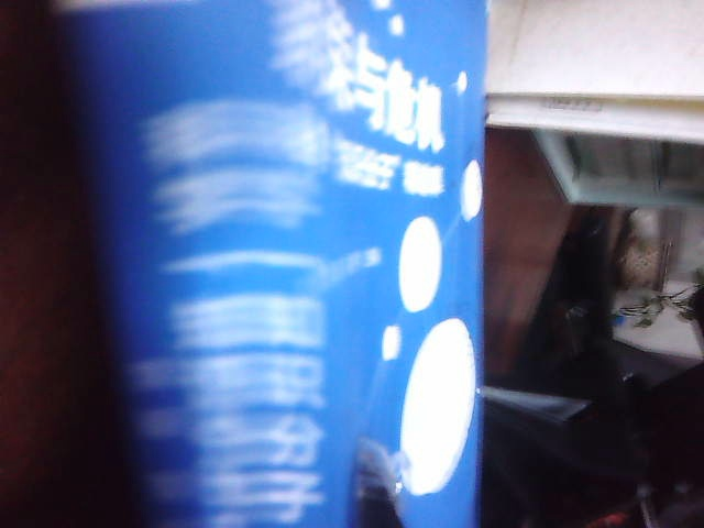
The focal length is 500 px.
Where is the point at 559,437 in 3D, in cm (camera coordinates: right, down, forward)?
(8.0, 6.9, 20.2)

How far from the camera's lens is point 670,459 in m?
0.20

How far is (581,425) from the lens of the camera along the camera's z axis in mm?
208

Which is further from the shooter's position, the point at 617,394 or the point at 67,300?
the point at 617,394

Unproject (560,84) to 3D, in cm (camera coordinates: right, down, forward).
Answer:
(6.9, -6.3, 17.4)

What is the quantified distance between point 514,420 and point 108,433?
0.15m

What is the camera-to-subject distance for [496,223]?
275mm

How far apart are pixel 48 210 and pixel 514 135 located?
0.24 meters

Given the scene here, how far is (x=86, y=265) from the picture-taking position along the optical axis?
0.10m

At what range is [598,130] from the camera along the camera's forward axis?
0.18 metres

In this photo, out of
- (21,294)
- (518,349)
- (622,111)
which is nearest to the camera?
(21,294)

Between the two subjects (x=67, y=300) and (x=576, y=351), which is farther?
(x=576, y=351)

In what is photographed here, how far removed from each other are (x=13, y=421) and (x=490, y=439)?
0.17 meters

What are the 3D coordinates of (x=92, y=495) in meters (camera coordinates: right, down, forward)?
(-0.054, 0.047, 0.102)

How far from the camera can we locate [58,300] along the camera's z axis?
0.09m

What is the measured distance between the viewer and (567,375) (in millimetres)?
229

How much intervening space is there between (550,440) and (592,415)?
0.084 feet

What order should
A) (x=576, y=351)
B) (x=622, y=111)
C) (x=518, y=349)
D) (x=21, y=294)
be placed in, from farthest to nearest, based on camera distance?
(x=518, y=349) → (x=576, y=351) → (x=622, y=111) → (x=21, y=294)

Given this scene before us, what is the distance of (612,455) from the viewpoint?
0.643 ft

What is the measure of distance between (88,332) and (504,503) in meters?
0.19

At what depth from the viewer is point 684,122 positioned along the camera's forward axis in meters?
0.17

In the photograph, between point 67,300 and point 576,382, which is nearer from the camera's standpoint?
point 67,300
